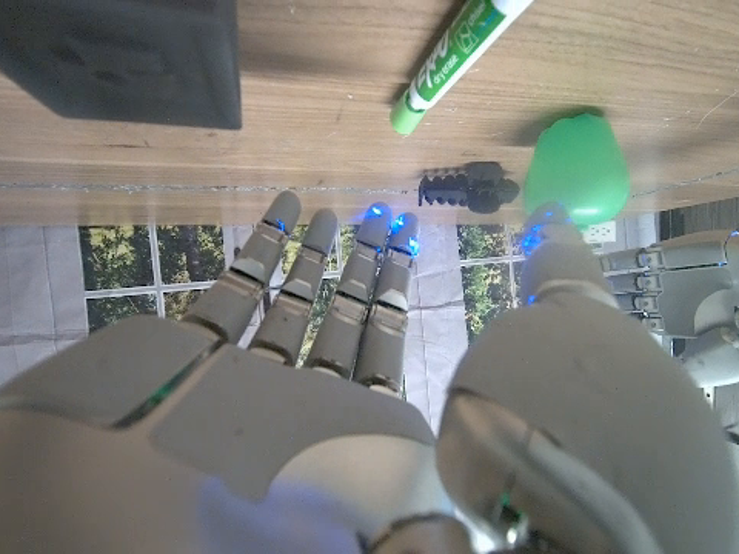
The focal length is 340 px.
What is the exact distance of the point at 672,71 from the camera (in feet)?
0.648

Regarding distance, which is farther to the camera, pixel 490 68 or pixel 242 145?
pixel 242 145

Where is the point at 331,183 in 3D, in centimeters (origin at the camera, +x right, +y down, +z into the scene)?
(-4.2, -9.7, 39.4)

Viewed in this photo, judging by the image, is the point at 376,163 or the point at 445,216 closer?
the point at 376,163

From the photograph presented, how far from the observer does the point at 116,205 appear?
455 mm

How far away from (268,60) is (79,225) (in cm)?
57.7

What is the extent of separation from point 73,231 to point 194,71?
0.671 meters

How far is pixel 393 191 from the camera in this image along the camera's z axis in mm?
440

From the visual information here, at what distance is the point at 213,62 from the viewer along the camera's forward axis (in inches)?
3.33

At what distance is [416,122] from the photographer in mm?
205

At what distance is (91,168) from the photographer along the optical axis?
1.024ft

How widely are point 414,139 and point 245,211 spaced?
0.323 meters

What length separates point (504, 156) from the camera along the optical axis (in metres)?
0.323

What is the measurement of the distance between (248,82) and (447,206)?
1.337ft

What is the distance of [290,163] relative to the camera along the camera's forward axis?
0.321m

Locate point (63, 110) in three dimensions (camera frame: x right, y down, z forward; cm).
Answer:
(-8.7, -4.4, 10.1)

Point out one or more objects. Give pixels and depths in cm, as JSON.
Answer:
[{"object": "black block", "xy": [107, 62], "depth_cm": 8.3}, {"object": "marker", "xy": [458, 57], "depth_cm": 14.8}]

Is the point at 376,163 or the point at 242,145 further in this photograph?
the point at 376,163
